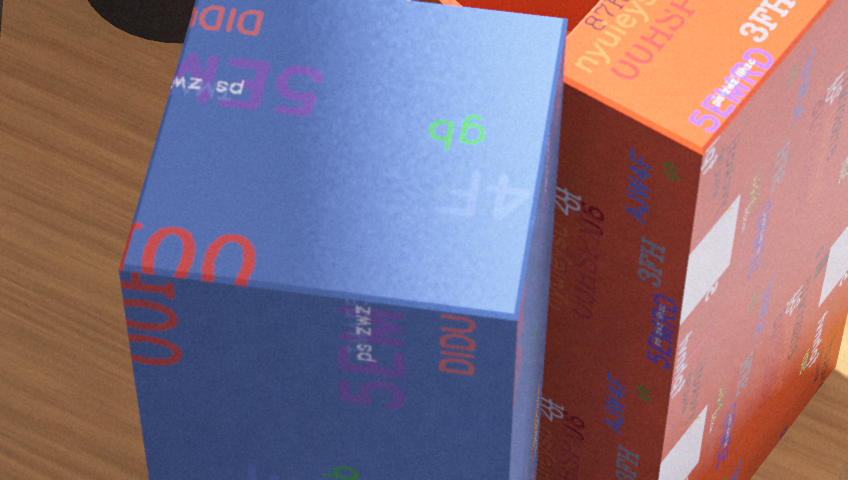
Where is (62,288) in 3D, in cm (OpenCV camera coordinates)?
(-9.2, 1.2, 66.6)

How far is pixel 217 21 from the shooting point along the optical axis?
1.533ft

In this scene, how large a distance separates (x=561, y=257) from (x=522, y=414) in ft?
0.158

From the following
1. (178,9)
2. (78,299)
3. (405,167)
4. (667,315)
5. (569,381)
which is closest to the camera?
(405,167)

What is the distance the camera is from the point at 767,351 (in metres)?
0.583

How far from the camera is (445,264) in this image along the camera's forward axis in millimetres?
434

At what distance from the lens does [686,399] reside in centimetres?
54.4

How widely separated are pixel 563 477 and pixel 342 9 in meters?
0.152

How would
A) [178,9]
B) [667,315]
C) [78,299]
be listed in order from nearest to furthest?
[667,315] → [78,299] → [178,9]

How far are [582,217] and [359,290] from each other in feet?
0.292

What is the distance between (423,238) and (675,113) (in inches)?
2.55

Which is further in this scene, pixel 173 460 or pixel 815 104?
pixel 815 104

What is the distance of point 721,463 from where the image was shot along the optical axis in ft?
1.960

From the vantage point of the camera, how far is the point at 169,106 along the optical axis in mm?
455

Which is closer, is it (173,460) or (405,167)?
(405,167)

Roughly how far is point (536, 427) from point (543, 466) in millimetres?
29

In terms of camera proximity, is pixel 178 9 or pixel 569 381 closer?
pixel 569 381

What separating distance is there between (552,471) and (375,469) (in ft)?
0.389

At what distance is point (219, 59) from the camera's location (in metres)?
0.462

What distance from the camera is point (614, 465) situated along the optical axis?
0.563m

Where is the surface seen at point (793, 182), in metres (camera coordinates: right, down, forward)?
(0.075, -0.012, 0.533)

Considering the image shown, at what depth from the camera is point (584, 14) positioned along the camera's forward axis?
0.710 metres

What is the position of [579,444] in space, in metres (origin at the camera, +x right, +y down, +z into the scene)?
(0.034, 0.044, 0.566)
